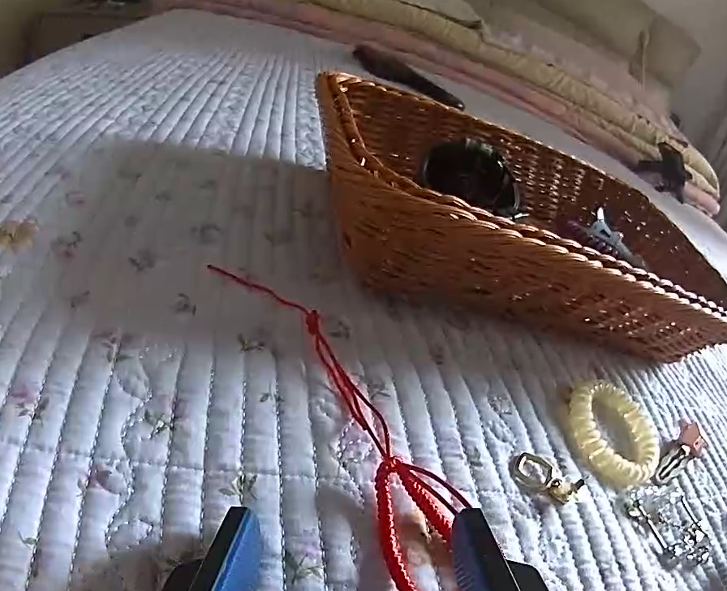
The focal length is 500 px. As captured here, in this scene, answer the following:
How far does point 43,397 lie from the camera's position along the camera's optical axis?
0.127 m

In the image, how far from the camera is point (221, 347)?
0.169 meters

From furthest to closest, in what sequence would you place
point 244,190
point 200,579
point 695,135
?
point 695,135 → point 244,190 → point 200,579

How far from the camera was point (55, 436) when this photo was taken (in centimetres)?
11.9

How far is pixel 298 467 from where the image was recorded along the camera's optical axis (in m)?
0.141

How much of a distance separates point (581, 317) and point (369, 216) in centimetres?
13.0

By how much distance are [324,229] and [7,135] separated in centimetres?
21.8

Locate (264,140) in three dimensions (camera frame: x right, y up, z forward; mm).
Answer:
(-70, 113, 343)

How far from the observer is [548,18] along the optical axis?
5.109 ft

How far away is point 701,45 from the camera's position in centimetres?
170.8

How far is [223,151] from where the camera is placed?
0.306 meters

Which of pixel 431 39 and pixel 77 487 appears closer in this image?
pixel 77 487

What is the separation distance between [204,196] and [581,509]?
0.747ft

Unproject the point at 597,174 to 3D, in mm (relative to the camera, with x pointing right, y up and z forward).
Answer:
(188, 106, 371)

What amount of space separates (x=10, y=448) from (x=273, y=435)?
0.081 meters

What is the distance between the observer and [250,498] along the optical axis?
0.127 metres

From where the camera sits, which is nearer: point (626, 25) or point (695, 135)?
point (626, 25)

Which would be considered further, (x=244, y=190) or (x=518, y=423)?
(x=244, y=190)

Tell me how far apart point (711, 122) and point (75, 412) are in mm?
2720

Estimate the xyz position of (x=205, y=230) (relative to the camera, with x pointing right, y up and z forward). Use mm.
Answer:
(-72, 32, 224)

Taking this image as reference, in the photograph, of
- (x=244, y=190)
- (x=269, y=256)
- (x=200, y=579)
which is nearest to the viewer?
(x=200, y=579)

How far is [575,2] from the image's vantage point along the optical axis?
1528 millimetres

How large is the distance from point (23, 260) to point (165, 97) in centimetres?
24.9
